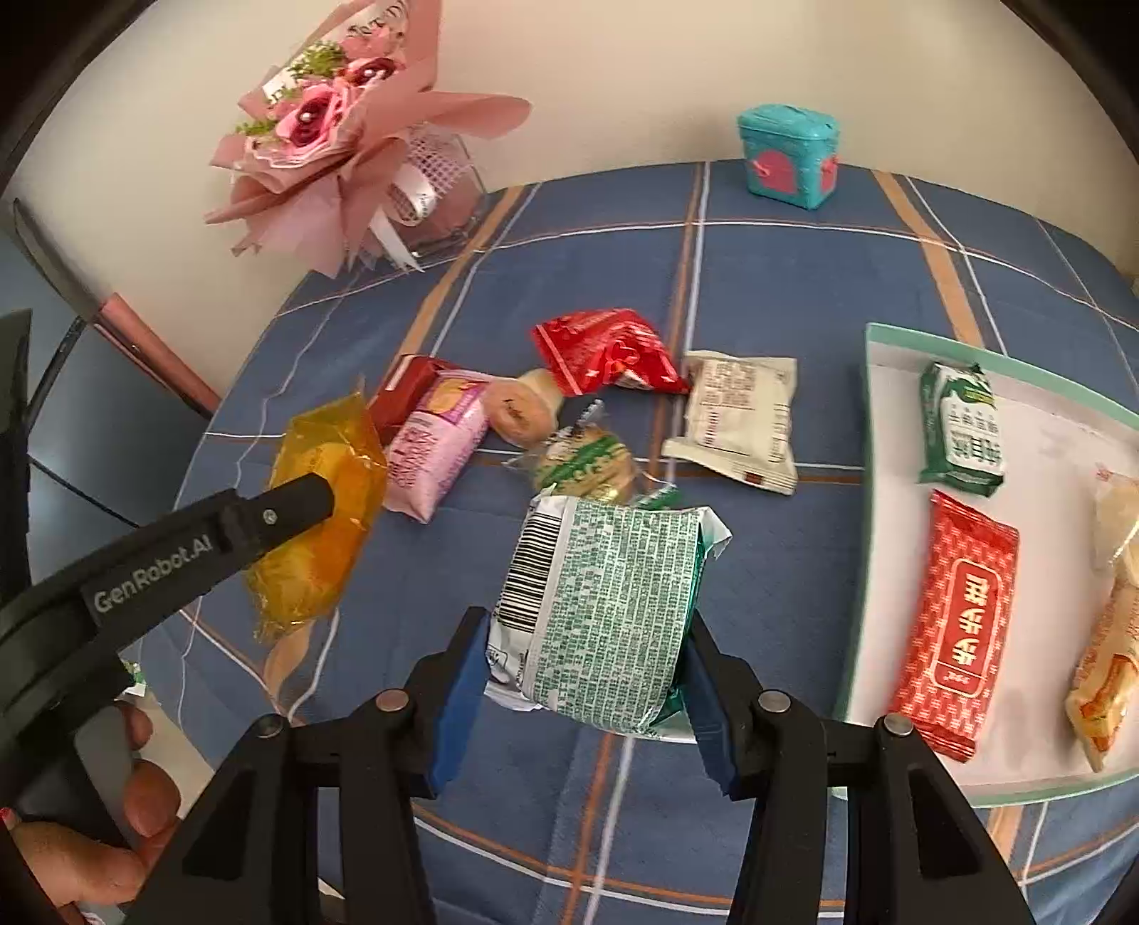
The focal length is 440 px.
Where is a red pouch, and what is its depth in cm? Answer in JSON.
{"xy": [606, 349], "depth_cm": 21.7}
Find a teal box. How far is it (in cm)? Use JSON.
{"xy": [787, 154], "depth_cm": 24.7}
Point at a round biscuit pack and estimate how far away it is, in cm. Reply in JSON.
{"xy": [588, 460], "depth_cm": 21.7}
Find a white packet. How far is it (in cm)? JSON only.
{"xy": [741, 420], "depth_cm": 20.1}
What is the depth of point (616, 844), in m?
0.15
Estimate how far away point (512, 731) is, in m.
0.19
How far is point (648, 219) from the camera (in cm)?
32.7
